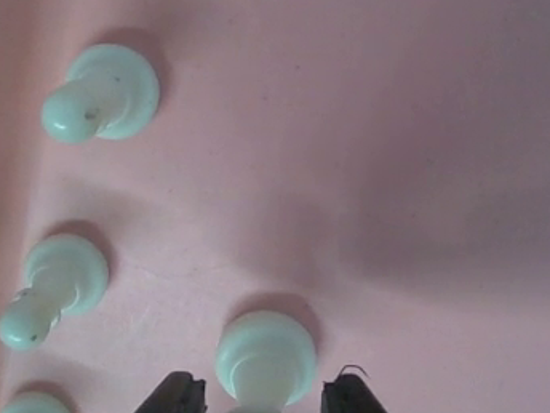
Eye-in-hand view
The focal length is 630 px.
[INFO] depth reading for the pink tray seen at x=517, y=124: 10.2 cm
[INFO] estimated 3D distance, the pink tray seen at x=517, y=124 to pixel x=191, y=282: 6.4 cm
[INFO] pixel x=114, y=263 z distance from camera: 11.9 cm
